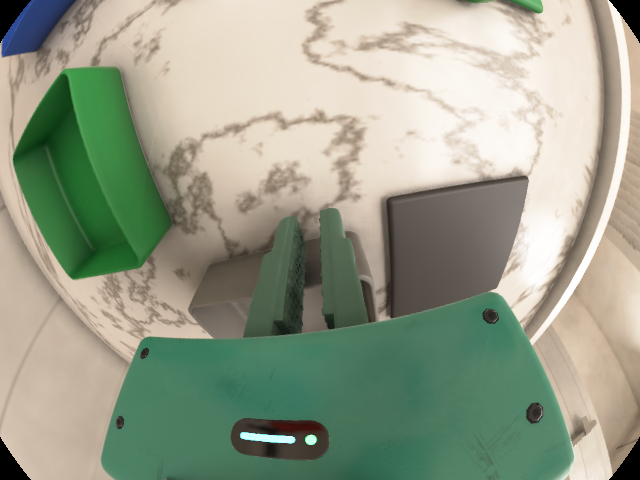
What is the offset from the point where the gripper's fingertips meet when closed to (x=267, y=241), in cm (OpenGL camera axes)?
(-3.4, -1.7, -2.1)

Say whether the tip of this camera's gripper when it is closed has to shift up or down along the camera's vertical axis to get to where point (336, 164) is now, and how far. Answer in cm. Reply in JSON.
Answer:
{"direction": "up", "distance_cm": 3.1}

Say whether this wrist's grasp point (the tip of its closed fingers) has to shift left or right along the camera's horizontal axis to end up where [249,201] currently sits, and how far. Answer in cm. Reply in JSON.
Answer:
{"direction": "left", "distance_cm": 4.3}

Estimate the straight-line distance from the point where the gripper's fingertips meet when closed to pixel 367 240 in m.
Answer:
0.050

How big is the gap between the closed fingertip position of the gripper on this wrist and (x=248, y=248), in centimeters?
6.0

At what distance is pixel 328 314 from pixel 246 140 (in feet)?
0.364

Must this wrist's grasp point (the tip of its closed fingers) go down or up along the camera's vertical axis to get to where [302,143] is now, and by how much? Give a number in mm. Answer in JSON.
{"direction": "up", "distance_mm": 42}

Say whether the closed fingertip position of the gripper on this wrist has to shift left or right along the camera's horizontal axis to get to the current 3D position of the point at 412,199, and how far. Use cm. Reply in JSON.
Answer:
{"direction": "right", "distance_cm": 6.7}

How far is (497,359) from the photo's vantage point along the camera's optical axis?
0.030m

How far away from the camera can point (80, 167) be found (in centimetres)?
11.1

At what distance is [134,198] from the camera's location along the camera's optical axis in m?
0.108

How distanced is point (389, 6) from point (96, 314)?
0.526m

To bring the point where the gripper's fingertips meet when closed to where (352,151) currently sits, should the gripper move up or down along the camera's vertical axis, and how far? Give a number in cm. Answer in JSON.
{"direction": "up", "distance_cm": 3.8}

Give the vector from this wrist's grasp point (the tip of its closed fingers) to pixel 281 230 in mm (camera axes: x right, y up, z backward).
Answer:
(-15, -11, 31)

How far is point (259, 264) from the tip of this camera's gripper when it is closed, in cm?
5.0

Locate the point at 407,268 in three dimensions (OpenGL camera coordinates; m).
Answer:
(0.072, -0.024, -0.176)

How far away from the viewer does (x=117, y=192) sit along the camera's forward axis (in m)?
0.093

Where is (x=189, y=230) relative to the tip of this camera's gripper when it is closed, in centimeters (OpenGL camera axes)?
(-9.8, -0.9, -1.2)

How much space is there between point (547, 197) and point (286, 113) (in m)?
0.259

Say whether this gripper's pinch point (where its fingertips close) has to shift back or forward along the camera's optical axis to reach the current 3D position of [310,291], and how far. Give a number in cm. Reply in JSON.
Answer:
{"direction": "forward", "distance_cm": 4.8}
